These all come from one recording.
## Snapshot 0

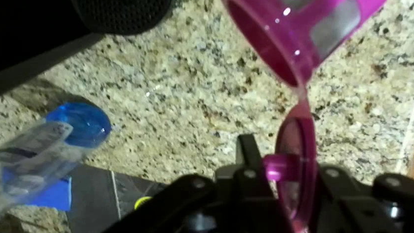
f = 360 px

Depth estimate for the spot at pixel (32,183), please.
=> The range from the camera to the spot at pixel (32,183) is 356 mm.
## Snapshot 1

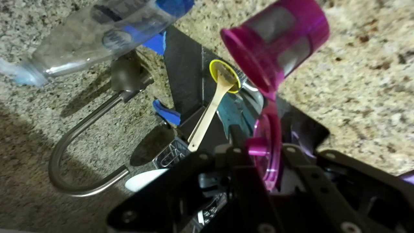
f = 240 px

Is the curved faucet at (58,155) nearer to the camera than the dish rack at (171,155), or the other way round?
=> Out of the dish rack at (171,155) and the curved faucet at (58,155), closest to the camera is the curved faucet.
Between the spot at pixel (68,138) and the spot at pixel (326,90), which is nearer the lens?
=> Comparing the spot at pixel (326,90) with the spot at pixel (68,138), the nearer to the camera is the spot at pixel (326,90).
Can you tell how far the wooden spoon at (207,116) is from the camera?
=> From the viewpoint of this photo, the wooden spoon at (207,116) is 621 mm away.
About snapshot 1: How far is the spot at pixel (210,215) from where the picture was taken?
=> The spot at pixel (210,215) lies at roughly 837 mm from the camera.
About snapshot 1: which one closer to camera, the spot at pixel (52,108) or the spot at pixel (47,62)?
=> Comparing how far the spot at pixel (52,108) and the spot at pixel (47,62) are from the camera, the nearer is the spot at pixel (47,62).
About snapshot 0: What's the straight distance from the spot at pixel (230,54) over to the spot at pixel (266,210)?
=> The distance of the spot at pixel (230,54) from the spot at pixel (266,210) is about 282 mm.
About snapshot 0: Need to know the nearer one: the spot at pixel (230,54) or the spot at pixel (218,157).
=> In the depth comparison of the spot at pixel (230,54) and the spot at pixel (218,157), the closer one is the spot at pixel (230,54).
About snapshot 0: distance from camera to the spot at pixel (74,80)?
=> The spot at pixel (74,80) lies at roughly 457 mm from the camera.
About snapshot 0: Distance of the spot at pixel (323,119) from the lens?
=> The spot at pixel (323,119) appears at a camera distance of 363 mm.
